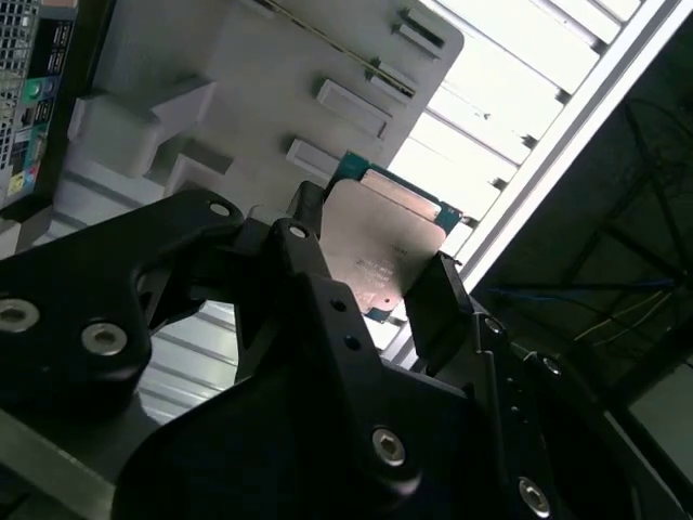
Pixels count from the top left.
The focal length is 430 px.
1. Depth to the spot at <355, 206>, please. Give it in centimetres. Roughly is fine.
Approx. 14 cm
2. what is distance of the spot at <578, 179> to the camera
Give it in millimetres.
Approx. 1179 mm
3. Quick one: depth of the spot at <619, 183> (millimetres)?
Approx. 1194 mm
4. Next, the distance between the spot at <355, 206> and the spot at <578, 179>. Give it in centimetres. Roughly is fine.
Approx. 124 cm
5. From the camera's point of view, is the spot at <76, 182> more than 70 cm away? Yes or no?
No
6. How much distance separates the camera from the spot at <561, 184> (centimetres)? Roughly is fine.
Approx. 118 cm
